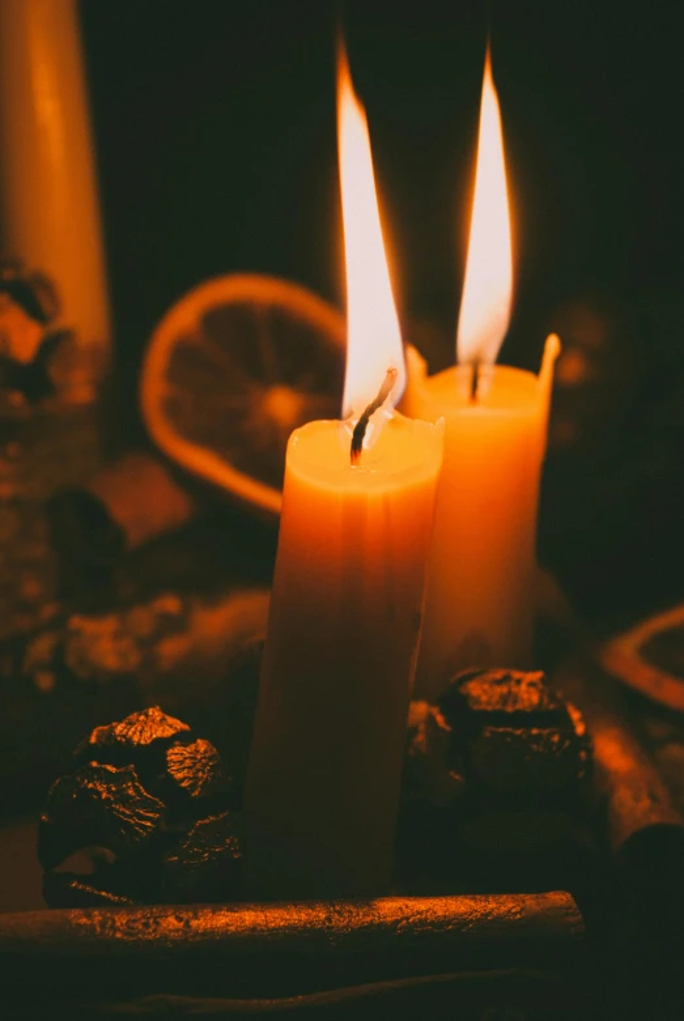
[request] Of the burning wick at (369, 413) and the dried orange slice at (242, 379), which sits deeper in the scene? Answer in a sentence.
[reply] Ranking the burning wick at (369, 413) and the dried orange slice at (242, 379) by depth, the farther comes out as the dried orange slice.
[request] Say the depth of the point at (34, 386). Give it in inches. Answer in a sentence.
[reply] The z-distance from the camera to the point at (34, 386) is 11.2 inches.
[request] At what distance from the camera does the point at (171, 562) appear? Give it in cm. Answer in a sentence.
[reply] The point at (171, 562) appears at a camera distance of 28.6 centimeters.
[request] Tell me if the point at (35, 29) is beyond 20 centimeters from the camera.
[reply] yes
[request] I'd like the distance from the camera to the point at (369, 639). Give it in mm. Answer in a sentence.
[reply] From the viewpoint of this photo, the point at (369, 639) is 188 millimeters away.
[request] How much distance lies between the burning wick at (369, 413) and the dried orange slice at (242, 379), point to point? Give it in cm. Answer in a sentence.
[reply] In the real scene, the burning wick at (369, 413) and the dried orange slice at (242, 379) are separated by 14.8 centimeters, point to point.
